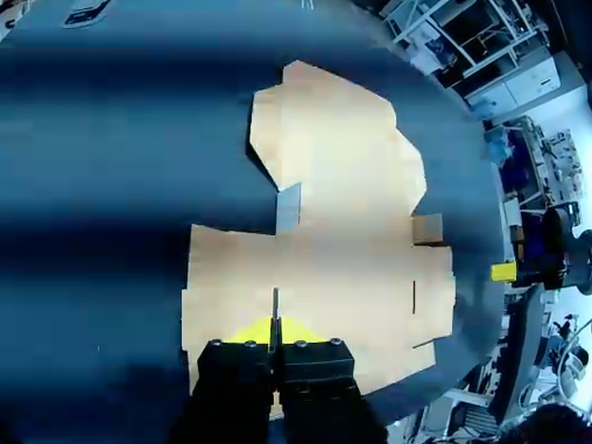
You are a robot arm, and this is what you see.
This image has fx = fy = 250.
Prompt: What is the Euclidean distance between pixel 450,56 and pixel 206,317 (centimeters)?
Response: 352.7 cm

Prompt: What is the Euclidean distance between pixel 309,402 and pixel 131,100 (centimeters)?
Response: 25.9 cm

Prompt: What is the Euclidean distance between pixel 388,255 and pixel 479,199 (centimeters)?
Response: 38.0 cm

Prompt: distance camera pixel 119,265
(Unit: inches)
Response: 5.9 in

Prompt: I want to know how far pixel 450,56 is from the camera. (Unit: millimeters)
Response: 2095 mm

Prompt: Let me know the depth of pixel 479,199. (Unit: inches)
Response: 17.9 in

